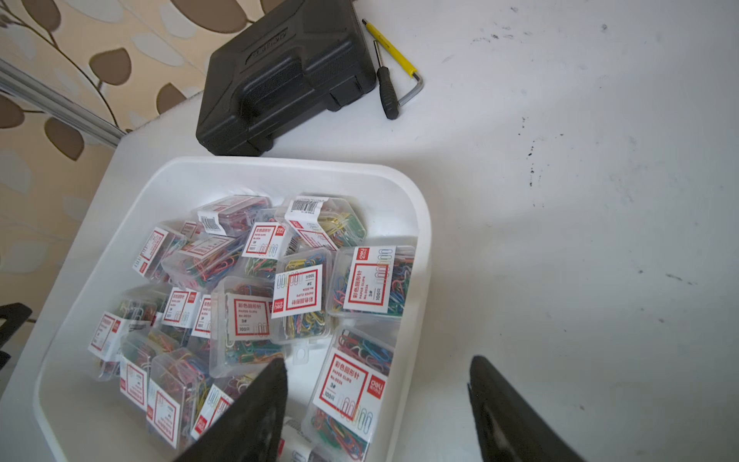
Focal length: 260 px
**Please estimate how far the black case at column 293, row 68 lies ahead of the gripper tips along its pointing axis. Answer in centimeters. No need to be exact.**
Something like 28 cm.

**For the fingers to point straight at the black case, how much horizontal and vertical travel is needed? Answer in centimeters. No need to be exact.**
Adjust 10 cm left and 11 cm up.

